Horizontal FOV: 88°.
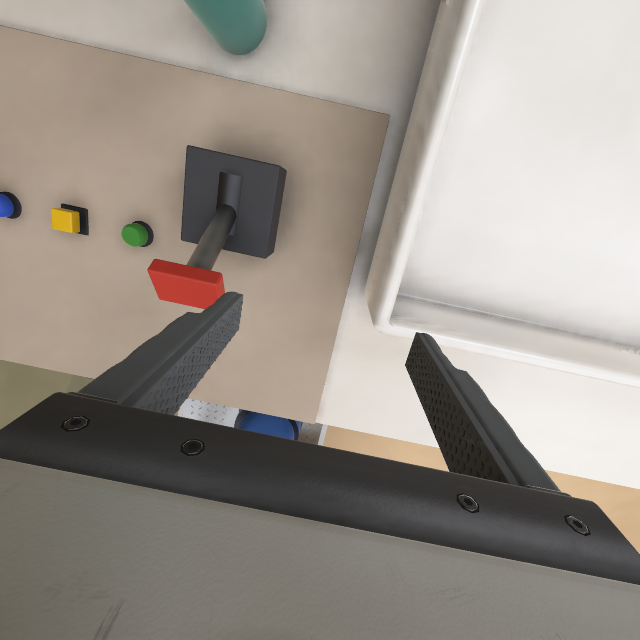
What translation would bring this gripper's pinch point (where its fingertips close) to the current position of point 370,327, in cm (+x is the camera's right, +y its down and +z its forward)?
(6.2, 0.3, 22.5)

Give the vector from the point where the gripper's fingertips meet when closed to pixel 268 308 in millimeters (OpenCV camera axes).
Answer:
(-70, -21, 219)

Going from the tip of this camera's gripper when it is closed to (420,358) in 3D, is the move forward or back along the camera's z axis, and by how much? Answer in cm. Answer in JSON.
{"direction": "back", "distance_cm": 2.1}

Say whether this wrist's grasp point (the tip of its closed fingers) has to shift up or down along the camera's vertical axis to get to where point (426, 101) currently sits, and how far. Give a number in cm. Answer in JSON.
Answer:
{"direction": "up", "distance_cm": 19.1}

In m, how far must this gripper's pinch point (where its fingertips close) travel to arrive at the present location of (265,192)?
0.18

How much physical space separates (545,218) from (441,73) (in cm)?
21.1

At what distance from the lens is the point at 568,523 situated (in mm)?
70

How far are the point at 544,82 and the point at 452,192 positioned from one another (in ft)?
0.41

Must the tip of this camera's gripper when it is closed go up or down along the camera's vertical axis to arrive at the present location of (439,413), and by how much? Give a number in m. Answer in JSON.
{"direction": "down", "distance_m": 0.035}

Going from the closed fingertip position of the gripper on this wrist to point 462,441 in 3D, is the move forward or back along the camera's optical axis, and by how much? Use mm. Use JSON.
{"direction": "back", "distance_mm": 85}

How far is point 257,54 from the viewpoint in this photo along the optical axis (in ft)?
1.11

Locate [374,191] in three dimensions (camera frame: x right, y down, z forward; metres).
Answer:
(0.062, -0.146, 0.378)

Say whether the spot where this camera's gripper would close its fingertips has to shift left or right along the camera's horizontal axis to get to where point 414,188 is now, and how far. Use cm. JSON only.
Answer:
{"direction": "right", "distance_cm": 7.2}

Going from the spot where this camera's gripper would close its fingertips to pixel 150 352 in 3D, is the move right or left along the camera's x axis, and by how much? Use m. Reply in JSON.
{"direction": "left", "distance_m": 0.064}

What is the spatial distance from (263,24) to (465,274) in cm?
33.0

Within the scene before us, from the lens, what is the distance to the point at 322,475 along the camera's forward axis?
69mm

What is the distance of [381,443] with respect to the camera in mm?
1524

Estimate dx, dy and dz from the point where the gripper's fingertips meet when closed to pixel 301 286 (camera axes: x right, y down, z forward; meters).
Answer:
(-0.027, -0.048, 0.207)

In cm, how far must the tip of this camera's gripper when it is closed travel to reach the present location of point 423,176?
15.2

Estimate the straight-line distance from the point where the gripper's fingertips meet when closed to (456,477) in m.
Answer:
0.14
